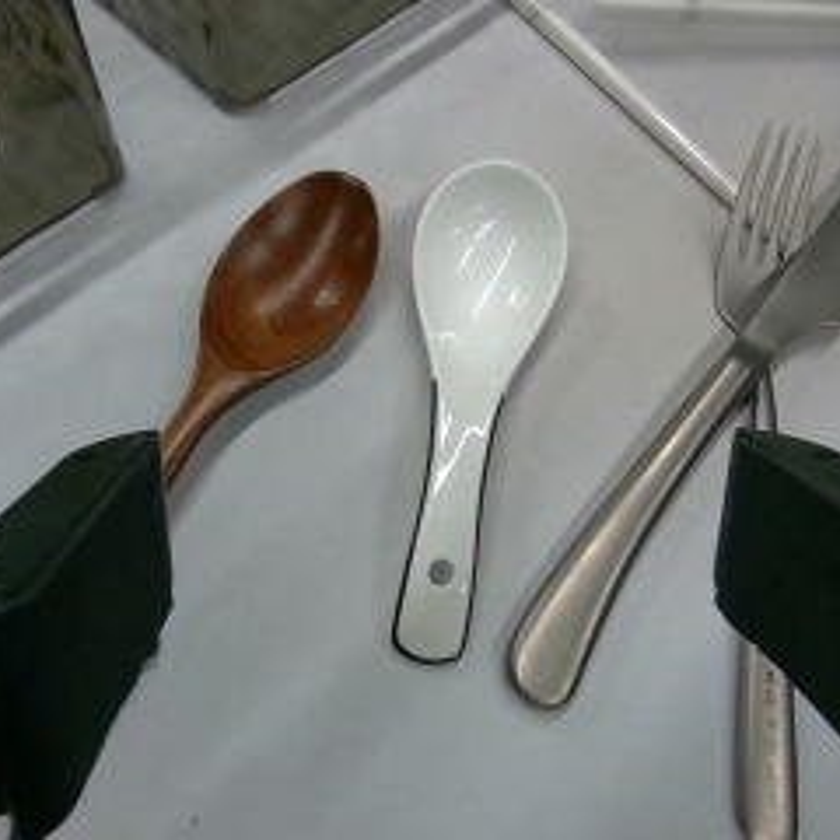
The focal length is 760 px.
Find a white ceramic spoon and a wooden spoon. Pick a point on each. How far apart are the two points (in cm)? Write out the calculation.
White ceramic spoon: pixel (484, 278), depth ≈ 20.9 cm
Wooden spoon: pixel (281, 292), depth ≈ 20.2 cm
Gap across the image ≈ 5.5 cm
Depth gap = 20.9 - 20.2 = 0.7 cm
Distance = √(gap across the image² + depth gap²) = √(5.5² + 0.7²) = 5.5 cm
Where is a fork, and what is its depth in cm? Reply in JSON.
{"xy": [761, 194], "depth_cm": 24.2}
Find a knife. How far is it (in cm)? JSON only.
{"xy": [694, 435], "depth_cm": 20.2}
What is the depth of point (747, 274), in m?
0.226
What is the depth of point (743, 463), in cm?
9.2
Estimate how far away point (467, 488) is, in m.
0.184
